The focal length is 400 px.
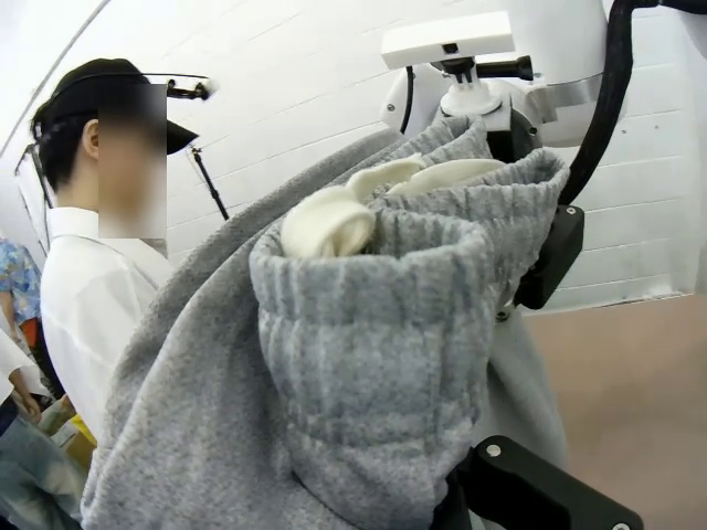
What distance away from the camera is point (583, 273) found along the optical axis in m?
1.715

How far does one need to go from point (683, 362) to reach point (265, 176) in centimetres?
192.5

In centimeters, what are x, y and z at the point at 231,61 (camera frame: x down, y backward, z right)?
(-102.4, -172.4, -59.0)

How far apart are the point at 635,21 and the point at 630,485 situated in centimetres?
159.6

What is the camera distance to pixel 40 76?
209.6 cm

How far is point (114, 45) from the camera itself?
1818 mm

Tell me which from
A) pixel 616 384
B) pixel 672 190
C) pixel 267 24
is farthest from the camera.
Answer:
pixel 267 24

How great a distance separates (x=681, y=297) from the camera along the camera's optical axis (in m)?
0.636

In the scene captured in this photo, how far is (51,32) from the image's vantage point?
72.53 inches

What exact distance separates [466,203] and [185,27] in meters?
2.164

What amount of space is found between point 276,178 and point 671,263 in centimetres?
201.9

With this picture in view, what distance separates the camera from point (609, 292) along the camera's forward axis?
5.566 ft

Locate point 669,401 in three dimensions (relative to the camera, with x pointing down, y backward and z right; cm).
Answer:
(21.7, -47.7, 52.3)

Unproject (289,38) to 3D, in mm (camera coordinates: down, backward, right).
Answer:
(-1050, -1591, -278)

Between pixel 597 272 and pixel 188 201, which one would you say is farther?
pixel 188 201

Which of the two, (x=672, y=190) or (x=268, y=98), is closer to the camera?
(x=672, y=190)

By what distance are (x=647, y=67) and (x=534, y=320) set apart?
125.3 centimetres

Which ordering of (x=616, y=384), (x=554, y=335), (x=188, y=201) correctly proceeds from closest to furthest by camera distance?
(x=616, y=384) < (x=554, y=335) < (x=188, y=201)

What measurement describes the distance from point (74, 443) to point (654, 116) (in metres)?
3.528

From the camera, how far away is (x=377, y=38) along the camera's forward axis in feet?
4.885

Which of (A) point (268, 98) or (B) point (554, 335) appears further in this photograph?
(A) point (268, 98)

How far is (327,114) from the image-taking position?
68.06 inches

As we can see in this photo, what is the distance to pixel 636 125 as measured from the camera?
126.5 centimetres
